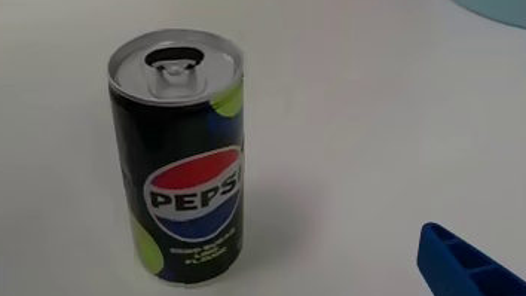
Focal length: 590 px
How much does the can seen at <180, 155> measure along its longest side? roughly 11.1 cm
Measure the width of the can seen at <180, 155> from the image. roughly 5.0 cm
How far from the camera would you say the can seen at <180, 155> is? roughly 21.7 cm
